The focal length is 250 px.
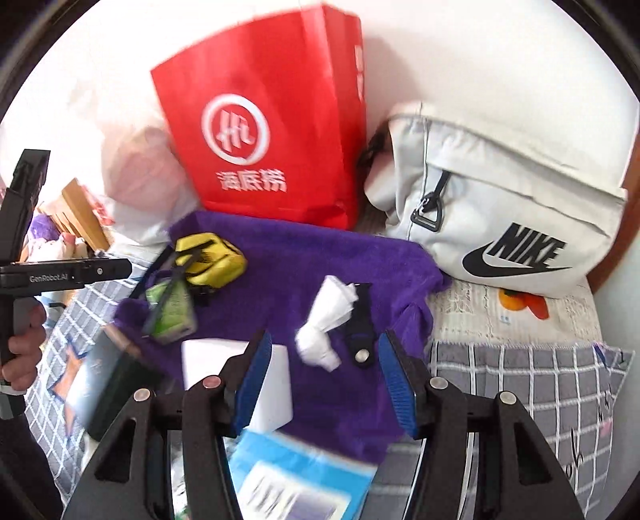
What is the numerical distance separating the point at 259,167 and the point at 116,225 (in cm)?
27.2

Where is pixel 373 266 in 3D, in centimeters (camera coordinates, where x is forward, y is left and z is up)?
(26.6, -5.2, 0.7)

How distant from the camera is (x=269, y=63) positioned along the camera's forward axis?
0.504ft

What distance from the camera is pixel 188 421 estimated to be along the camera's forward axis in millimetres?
53

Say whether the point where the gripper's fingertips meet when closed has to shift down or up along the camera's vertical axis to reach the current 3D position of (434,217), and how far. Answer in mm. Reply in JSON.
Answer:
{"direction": "up", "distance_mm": 91}

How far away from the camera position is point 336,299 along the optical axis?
0.225 m

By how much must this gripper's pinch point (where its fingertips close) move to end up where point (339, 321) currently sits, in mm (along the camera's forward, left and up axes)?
(95, -11, -9)

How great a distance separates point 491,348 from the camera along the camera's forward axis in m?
0.200

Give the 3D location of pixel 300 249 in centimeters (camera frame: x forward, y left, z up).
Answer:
(29.5, 3.0, 2.8)

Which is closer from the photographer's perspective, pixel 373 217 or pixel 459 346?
pixel 459 346

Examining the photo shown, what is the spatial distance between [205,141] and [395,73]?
24.4 centimetres

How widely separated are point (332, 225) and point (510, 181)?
0.663 ft

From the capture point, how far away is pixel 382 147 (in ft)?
0.864

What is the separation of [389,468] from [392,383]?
0.135 metres

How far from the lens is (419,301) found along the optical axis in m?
0.207

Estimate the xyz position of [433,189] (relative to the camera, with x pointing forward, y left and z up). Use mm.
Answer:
(214, -105, 81)

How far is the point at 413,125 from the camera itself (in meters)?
0.187

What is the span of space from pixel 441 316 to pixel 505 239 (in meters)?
0.105

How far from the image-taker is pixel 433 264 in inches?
9.10

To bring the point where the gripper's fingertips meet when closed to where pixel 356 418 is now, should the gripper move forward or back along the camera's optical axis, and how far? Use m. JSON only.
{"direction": "forward", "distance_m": 0.039}

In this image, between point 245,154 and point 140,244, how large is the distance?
0.268 meters

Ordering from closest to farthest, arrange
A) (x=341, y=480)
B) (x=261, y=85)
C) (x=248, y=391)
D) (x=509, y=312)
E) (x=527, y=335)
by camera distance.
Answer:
1. (x=248, y=391)
2. (x=341, y=480)
3. (x=261, y=85)
4. (x=527, y=335)
5. (x=509, y=312)

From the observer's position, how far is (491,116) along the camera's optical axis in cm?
21.7

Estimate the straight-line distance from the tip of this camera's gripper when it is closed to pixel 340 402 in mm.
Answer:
93

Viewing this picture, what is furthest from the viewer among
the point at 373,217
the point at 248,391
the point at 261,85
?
the point at 373,217

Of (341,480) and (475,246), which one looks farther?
(475,246)
